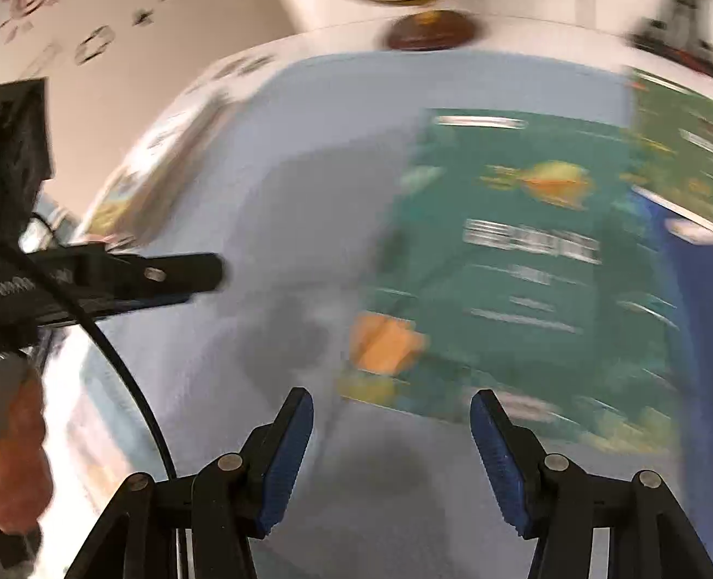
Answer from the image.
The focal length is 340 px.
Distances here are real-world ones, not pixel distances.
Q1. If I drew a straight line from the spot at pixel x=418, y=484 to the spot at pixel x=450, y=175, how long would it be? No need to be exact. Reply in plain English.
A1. A straight line from the spot at pixel x=418, y=484 to the spot at pixel x=450, y=175 would be 18 centimetres long.

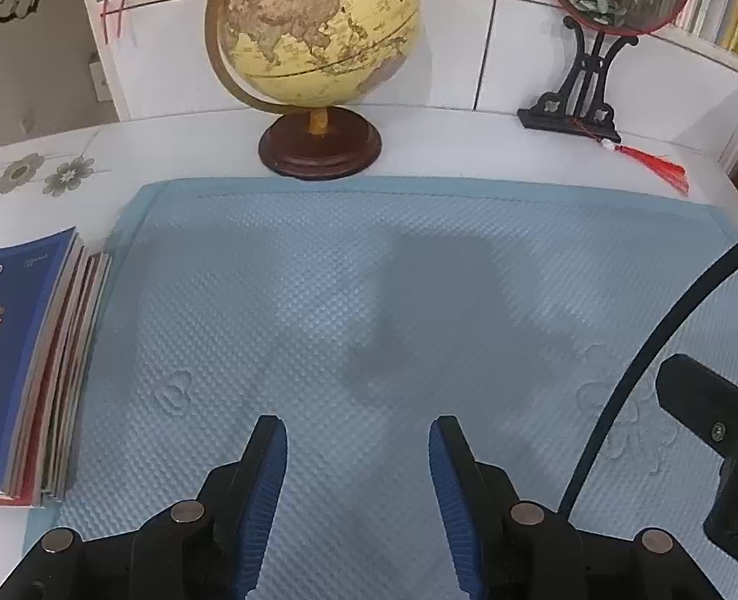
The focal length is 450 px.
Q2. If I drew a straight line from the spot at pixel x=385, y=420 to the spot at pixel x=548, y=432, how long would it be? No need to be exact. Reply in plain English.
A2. A straight line from the spot at pixel x=385, y=420 to the spot at pixel x=548, y=432 would be 12 centimetres long.

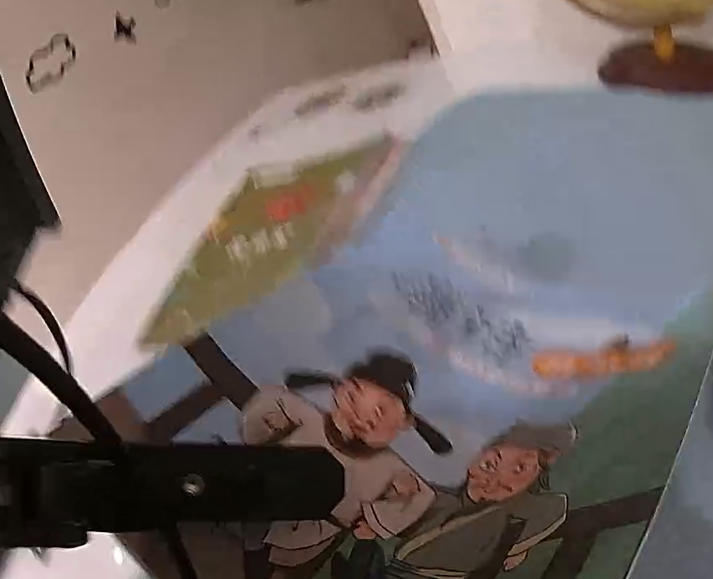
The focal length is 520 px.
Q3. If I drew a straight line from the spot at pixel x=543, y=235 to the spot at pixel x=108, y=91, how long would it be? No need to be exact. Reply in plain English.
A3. A straight line from the spot at pixel x=543, y=235 to the spot at pixel x=108, y=91 would be 149 centimetres long.

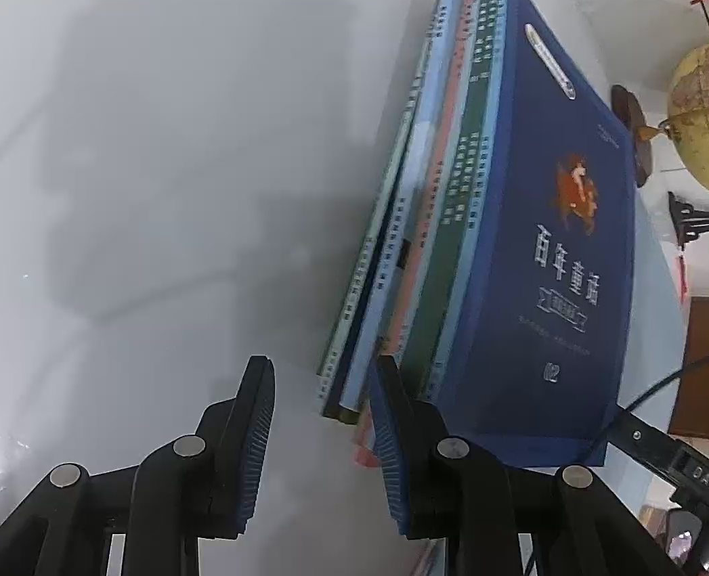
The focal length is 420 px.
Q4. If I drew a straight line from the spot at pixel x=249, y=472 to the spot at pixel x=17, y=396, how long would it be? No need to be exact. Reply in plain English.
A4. A straight line from the spot at pixel x=249, y=472 to the spot at pixel x=17, y=396 would be 9 centimetres long.

